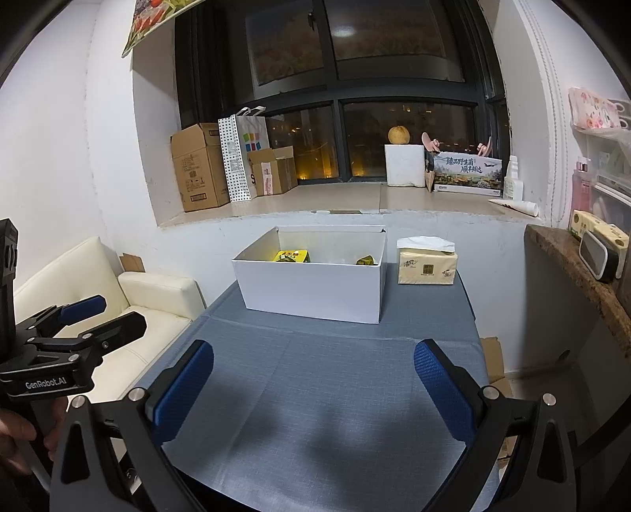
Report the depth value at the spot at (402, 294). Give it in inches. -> ~19.0 in
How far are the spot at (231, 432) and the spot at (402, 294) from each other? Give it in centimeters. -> ~40.7 cm
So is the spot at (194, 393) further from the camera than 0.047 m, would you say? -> yes
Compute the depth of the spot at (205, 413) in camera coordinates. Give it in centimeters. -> ~28.1 cm
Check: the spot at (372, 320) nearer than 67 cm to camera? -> yes
